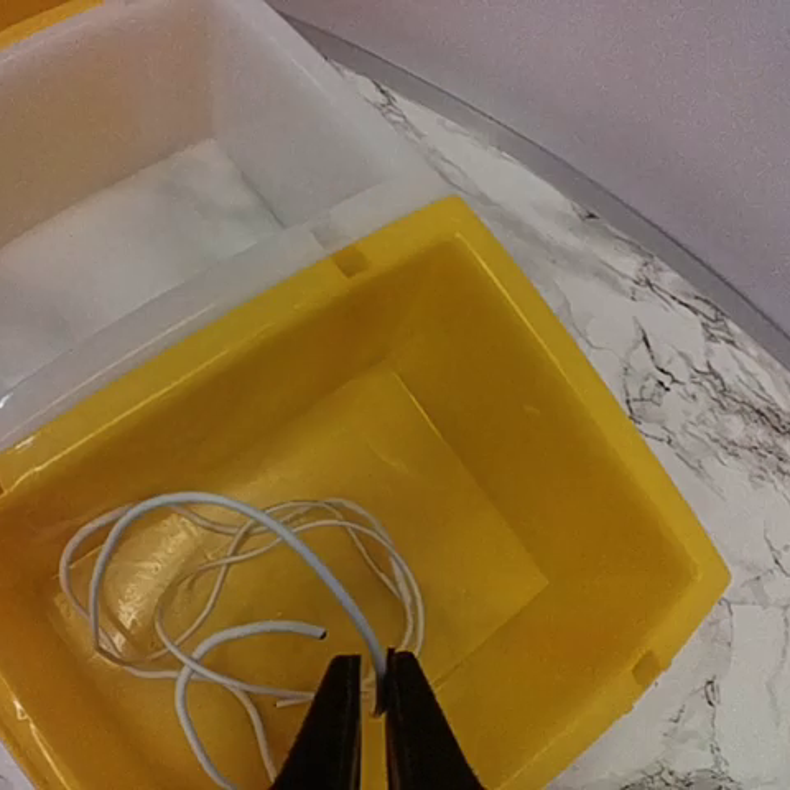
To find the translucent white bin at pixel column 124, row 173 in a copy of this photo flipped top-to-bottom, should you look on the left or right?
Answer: left
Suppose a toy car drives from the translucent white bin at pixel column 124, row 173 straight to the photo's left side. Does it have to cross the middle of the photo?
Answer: no
